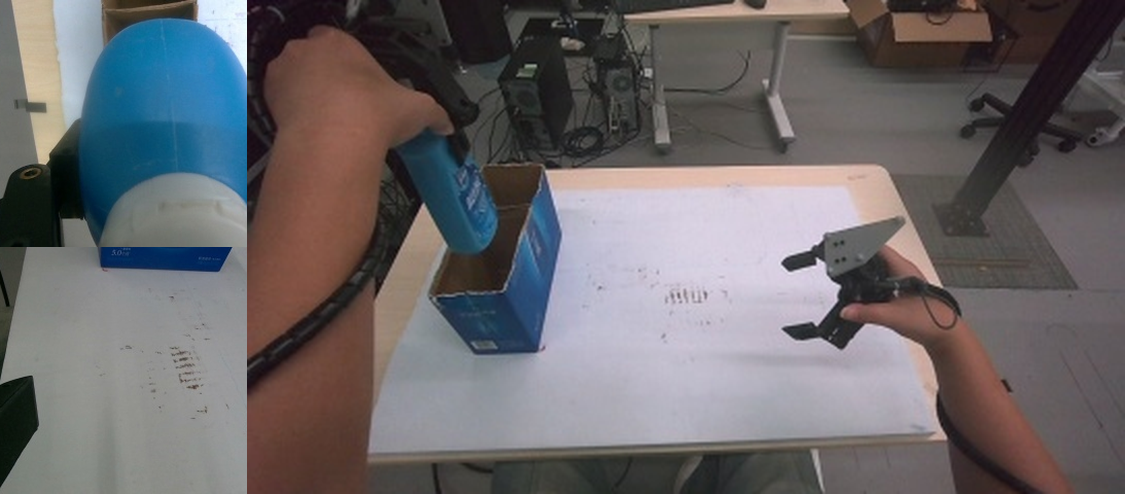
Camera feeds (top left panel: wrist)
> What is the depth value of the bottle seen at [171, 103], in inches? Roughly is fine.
Around 3in
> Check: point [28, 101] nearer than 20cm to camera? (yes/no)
No
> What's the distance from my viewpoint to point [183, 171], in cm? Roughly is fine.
Around 6cm
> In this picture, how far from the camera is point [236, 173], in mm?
Around 64mm
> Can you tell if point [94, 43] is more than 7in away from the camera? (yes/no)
Yes
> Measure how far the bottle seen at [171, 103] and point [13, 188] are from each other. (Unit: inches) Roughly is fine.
Around 2in
